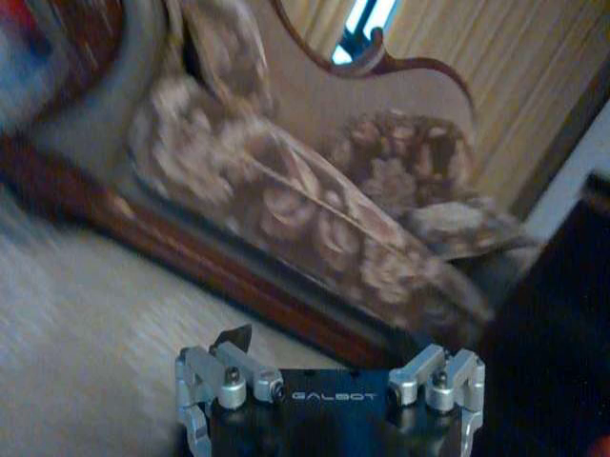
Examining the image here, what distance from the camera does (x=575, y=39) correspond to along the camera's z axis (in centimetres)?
238.4

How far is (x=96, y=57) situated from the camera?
2.363 feet

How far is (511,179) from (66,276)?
3.248 meters

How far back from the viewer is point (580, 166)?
7.756 feet

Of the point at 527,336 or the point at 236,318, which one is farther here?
the point at 236,318

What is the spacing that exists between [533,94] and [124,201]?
2.989 m

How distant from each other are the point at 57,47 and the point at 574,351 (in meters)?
1.227

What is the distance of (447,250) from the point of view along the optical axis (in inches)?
51.12

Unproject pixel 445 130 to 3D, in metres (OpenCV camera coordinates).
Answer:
(0.715, -0.398, 1.630)

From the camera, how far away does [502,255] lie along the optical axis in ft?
4.237

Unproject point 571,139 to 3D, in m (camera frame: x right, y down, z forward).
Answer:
(2.272, -0.600, 2.679)

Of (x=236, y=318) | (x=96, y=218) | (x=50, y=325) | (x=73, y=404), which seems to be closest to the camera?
(x=73, y=404)

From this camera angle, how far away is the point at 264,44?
1515mm

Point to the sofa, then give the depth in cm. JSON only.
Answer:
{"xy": [315, 237], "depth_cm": 88.1}

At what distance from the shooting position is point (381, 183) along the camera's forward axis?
152.0 cm

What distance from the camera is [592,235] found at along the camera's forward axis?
60.5 centimetres

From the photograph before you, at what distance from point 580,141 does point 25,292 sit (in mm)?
3485

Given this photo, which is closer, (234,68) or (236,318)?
(234,68)
